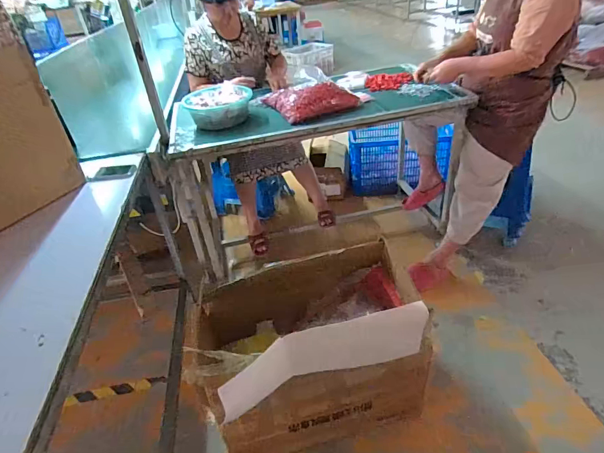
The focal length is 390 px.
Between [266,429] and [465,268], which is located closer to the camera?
[266,429]

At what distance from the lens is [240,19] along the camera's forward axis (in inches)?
77.49

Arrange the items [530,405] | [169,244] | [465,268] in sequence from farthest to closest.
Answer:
[465,268] > [169,244] > [530,405]

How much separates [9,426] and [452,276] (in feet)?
5.444

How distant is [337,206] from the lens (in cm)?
263.6

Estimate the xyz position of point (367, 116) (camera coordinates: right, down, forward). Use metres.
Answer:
(0.257, -0.436, 1.556)

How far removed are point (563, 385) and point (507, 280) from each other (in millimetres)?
586

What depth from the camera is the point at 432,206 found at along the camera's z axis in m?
2.152

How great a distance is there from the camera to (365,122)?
155.9cm

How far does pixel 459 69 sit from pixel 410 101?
21.7 cm

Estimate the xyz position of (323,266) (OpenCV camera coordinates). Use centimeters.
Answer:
(7.4, 13.7, 135.3)

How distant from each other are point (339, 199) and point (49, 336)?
1.916 meters

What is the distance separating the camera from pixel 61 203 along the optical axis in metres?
1.261

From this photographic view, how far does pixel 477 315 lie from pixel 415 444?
2.152 feet

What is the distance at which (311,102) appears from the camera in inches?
61.78

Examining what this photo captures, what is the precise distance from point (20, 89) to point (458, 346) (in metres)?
1.686

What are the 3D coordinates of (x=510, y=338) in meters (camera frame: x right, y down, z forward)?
(0.798, 0.430, 1.518)

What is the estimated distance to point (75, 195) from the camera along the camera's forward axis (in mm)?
1261

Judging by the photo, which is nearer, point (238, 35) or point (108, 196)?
point (108, 196)

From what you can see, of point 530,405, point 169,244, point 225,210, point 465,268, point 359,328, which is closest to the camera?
point 359,328

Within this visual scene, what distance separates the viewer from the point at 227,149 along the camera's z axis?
1531mm

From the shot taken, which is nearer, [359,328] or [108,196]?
[359,328]

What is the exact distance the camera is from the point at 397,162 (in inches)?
95.08
